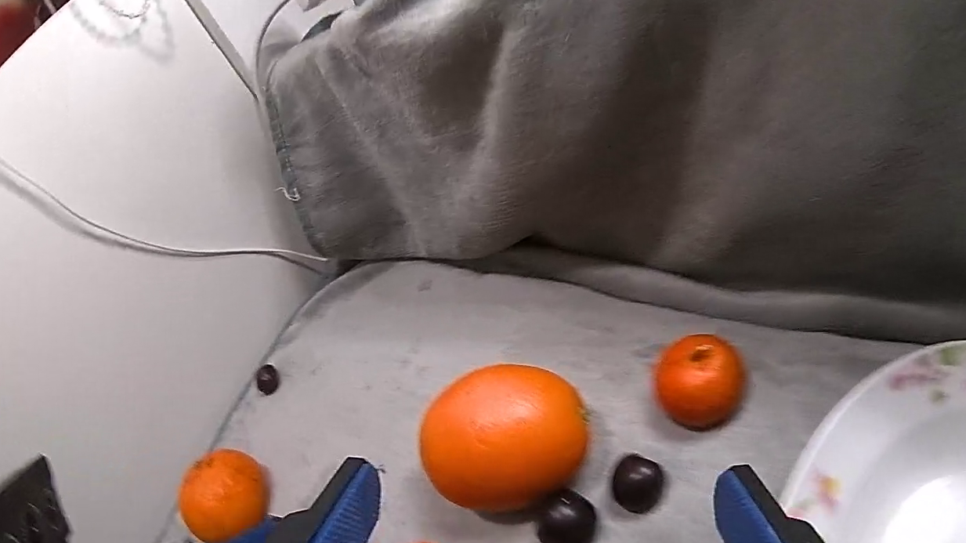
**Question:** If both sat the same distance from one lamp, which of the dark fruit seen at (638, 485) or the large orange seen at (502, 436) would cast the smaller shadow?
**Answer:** The dark fruit.

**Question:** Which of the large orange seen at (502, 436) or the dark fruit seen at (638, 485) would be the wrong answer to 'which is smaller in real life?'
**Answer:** The large orange.

